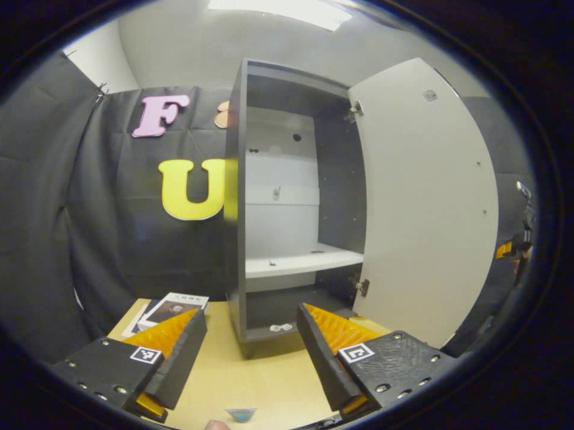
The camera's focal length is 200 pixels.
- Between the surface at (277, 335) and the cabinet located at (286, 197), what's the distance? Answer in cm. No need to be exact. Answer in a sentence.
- A straight line from the surface at (277, 335) to the cabinet located at (286, 197) would be 54 cm long.
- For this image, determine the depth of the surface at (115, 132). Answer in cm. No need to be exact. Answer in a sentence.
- From the viewpoint of this photo, the surface at (115, 132) is 60 cm away.
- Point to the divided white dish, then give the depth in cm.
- I don't see the divided white dish anywhere in the frame.
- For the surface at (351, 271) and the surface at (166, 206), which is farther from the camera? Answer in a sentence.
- As for the surface at (351, 271) and the surface at (166, 206), the farther away is the surface at (166, 206).
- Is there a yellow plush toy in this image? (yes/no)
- no
